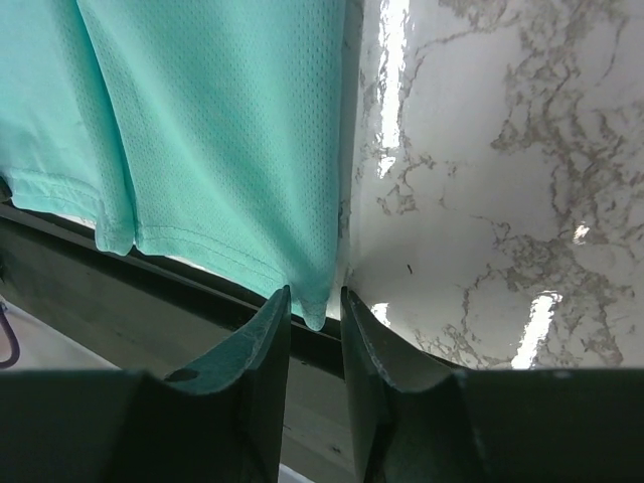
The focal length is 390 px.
Question: How far does pixel column 589, row 275 lie from the point of view of this shot?
Answer: 101mm

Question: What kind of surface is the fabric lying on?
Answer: A glossy, marble-patterned tabletop

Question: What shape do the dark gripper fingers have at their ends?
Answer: They taper to narrow tips.

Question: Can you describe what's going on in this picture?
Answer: A piece of teal fabric lies along the edge of a shiny white surface with grey marbling. Two dark gripper fingers reach in from the bottom, with their tips on either side of a corner of the cloth. Bright reflections of light show on the glossy surface.

